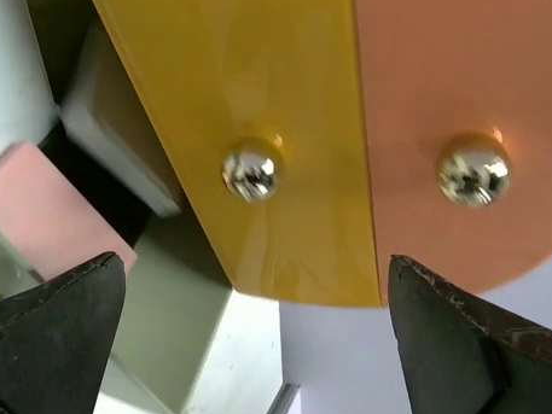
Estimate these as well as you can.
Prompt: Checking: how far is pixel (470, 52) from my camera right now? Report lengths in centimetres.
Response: Somewhere near 13.1cm.

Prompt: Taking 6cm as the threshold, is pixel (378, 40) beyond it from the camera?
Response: yes

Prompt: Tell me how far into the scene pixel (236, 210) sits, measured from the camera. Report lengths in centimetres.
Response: I'd say 20.7cm.

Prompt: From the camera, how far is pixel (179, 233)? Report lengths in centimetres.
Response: Approximately 26.1cm.

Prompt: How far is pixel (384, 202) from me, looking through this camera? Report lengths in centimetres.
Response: 18.1cm.

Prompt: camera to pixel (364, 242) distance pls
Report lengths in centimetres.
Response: Roughly 20.3cm from the viewpoint.

